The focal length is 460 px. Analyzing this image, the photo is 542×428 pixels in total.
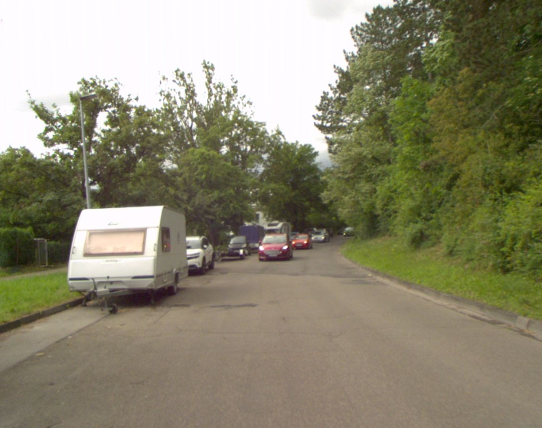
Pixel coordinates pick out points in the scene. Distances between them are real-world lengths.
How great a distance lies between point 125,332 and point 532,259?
843cm

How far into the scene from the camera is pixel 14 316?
8.61 meters

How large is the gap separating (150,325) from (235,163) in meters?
41.7

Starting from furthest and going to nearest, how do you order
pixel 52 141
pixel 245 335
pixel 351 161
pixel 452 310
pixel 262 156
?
pixel 262 156, pixel 351 161, pixel 52 141, pixel 452 310, pixel 245 335

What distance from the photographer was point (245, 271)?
75.2ft

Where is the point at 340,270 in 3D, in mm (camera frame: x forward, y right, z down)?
(21876, 3187, 2681)

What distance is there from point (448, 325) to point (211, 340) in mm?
4419

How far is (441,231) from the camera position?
701 inches

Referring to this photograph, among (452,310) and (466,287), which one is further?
(466,287)

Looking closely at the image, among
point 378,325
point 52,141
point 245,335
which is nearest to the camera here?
point 245,335

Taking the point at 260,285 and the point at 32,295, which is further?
the point at 260,285

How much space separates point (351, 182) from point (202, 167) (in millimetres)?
12637

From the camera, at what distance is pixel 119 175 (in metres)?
17.8

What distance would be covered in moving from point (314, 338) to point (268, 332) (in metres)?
0.93

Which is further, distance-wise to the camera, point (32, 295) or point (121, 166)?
point (121, 166)

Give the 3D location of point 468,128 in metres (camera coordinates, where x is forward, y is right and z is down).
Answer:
(16.37, 6.53, -2.82)

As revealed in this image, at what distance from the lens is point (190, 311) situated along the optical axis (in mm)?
10363

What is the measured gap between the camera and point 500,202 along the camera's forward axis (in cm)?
1168

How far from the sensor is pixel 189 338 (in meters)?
7.58

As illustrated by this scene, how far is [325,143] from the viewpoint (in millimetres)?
35174

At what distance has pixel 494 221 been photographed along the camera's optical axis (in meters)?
11.9

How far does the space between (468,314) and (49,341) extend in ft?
25.4

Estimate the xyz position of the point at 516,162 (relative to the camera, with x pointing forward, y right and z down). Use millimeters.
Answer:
(14254, 7040, -1456)
